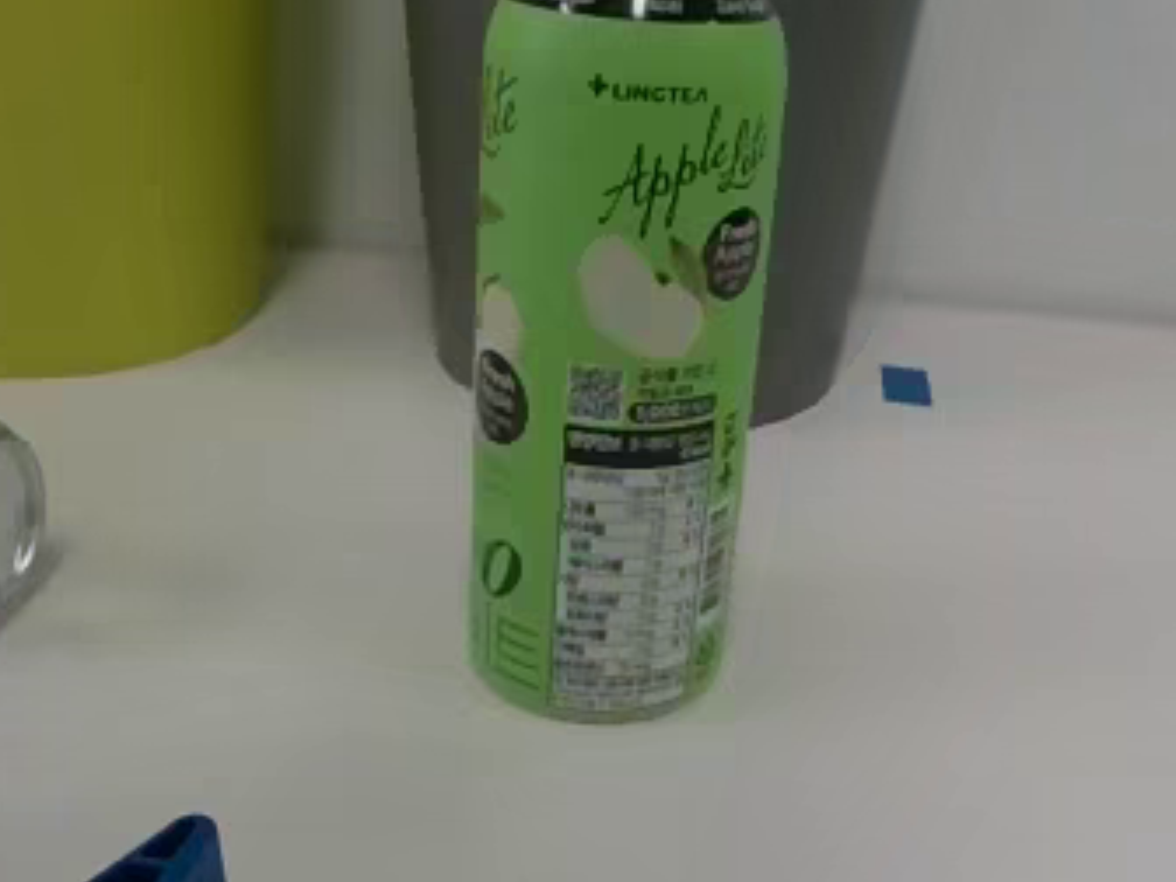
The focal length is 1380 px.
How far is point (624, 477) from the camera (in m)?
0.296
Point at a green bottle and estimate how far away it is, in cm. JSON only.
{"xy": [631, 103], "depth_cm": 26.0}
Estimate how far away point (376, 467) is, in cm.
44.0
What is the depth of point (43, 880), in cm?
26.8
